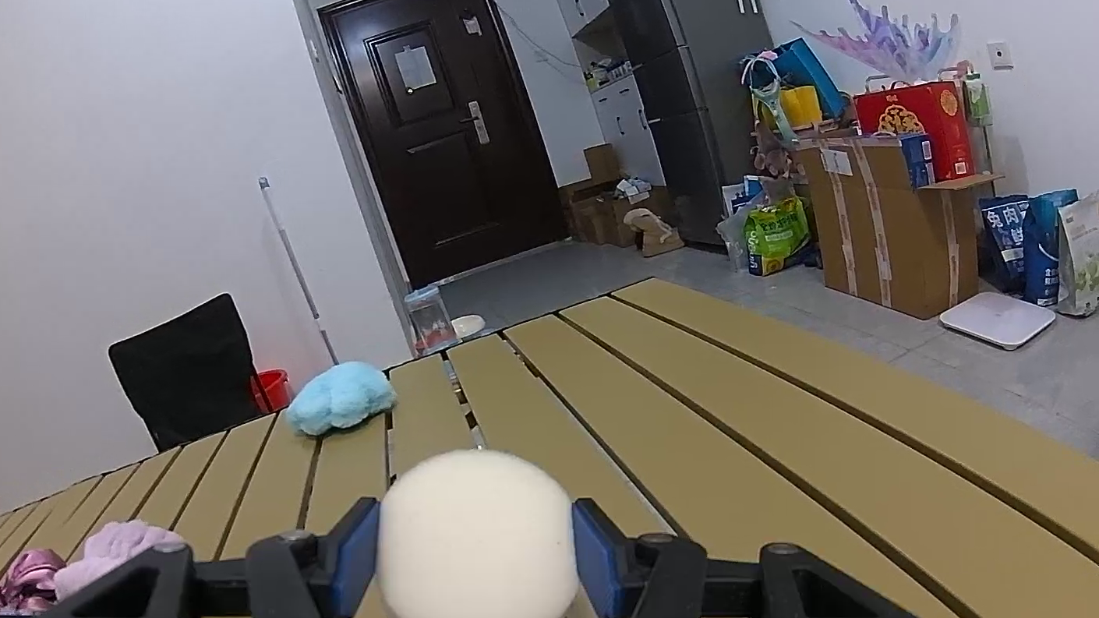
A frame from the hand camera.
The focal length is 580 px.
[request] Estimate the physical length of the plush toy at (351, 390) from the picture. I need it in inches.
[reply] At its longest, the plush toy at (351, 390) measures roughly 3.4 in.
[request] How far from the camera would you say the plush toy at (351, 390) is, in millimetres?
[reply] In camera coordinates, the plush toy at (351, 390) has a depth of 442 mm.
